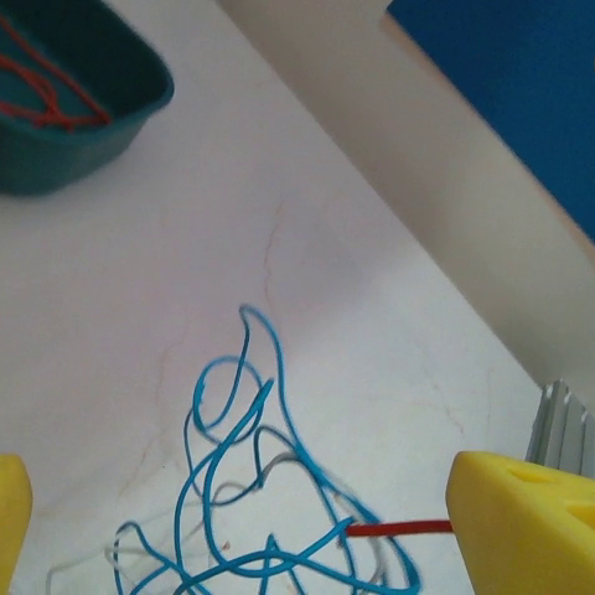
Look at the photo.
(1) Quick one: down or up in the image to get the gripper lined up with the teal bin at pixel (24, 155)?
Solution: up
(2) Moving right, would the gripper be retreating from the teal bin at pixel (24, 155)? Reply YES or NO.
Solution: YES
